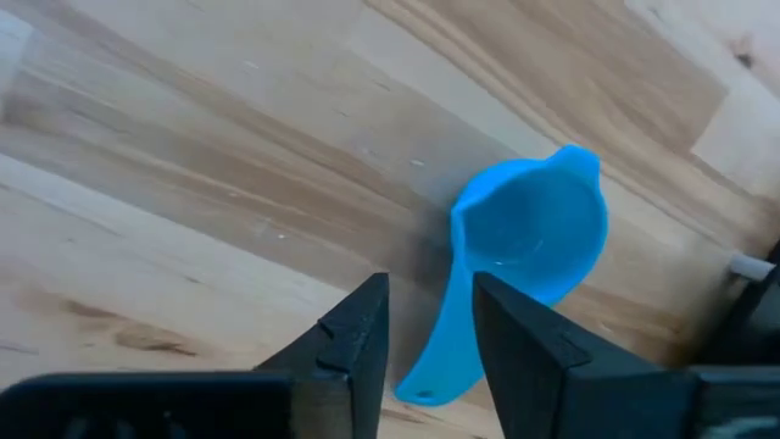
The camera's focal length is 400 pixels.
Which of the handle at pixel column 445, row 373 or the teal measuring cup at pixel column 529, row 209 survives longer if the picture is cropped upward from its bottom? the teal measuring cup
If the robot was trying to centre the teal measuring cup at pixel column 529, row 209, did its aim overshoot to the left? yes
